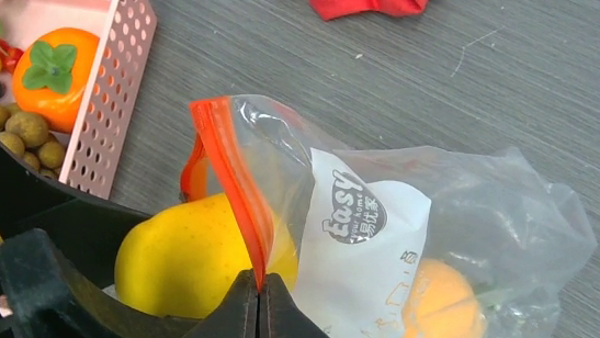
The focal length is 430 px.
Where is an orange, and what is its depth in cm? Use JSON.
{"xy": [57, 108], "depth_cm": 33.2}
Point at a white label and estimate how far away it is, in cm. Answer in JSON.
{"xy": [364, 235], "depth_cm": 19.4}
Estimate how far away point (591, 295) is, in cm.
32.5
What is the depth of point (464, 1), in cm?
36.9
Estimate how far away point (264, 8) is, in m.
0.39
